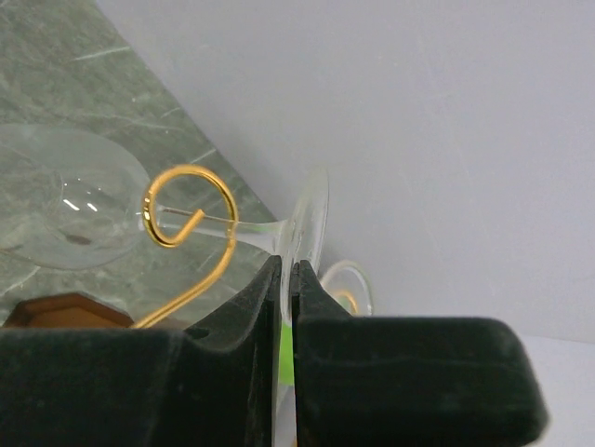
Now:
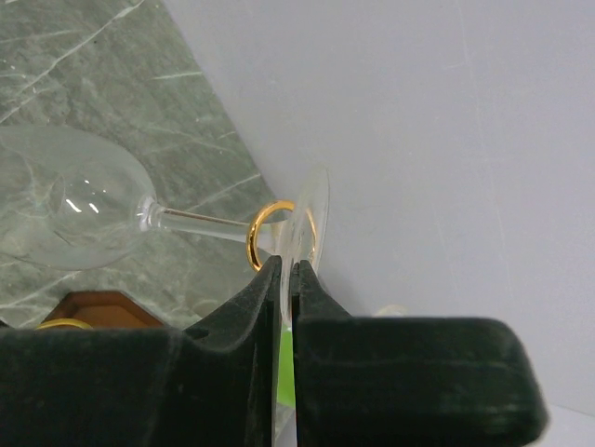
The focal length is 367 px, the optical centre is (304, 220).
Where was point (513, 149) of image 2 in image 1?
[463, 80]
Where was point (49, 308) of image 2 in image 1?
[1, 321]
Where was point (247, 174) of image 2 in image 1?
[201, 151]
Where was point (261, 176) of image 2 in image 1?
[217, 151]
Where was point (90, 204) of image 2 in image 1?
moved
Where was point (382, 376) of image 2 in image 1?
on the gripper
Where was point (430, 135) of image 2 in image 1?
[377, 78]
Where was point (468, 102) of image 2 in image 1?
[408, 35]
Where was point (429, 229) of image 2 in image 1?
[394, 180]
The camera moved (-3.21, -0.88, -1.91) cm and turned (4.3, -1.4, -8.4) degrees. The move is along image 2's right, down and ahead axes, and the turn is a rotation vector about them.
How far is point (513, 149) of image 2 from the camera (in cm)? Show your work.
In image 1: (463, 80)
Lens distortion: small
With the camera's turn undone = (463, 80) rotated by (-4.3, 1.4, 8.4) degrees = (487, 134)
Disparity in x = 487 − 513 = -26 px
Pixels from centre = 487 − 304 = 183 px
Depth = (focal length × move right − pixels from centre × move ahead) / disparity = (367 × (-3.21) − 183 × (-1.91)) / (-26) = (-1178.07 − (-349.53)) / (-26) = -828.54 / (-26) = 31.9 cm
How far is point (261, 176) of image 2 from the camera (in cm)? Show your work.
In image 1: (217, 151)
Lens distortion: small
With the camera's turn undone = (217, 151) rotated by (-4.3, 1.4, 8.4) degrees = (236, 168)
Disparity in x = 236 − 261 = -25 px
Pixels from centre = 236 − 304 = -68 px
Depth = (focal length × move right − pixels from centre × move ahead) / disparity = (367 × (-3.21) − (-68) × (-1.91)) / (-25) = (-1178.07 − 129.88) / (-25) = -1307.95 / (-25) = 52.3 cm
